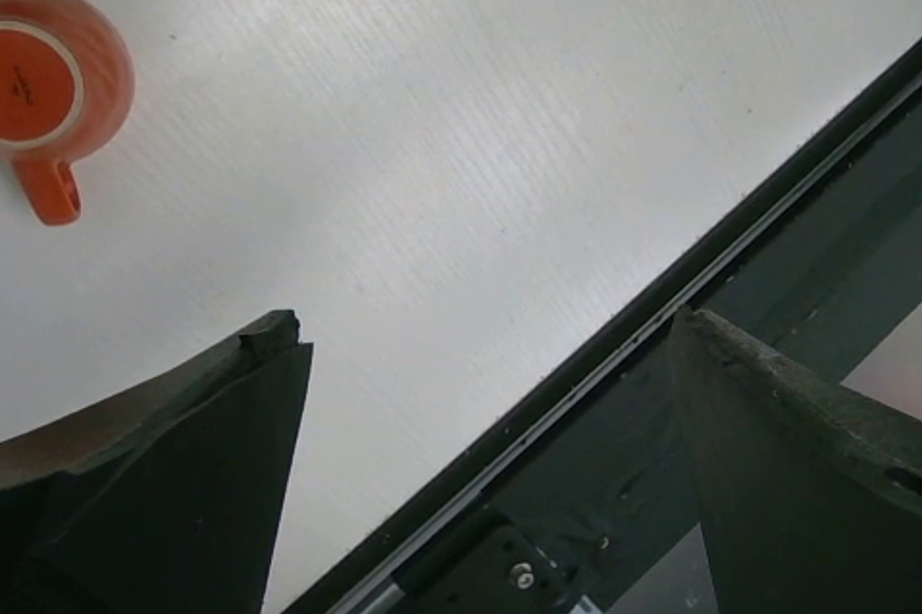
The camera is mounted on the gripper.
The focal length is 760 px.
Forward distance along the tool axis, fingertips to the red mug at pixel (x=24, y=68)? Approximately 10.0 cm
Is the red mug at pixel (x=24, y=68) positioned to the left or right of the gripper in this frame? Left
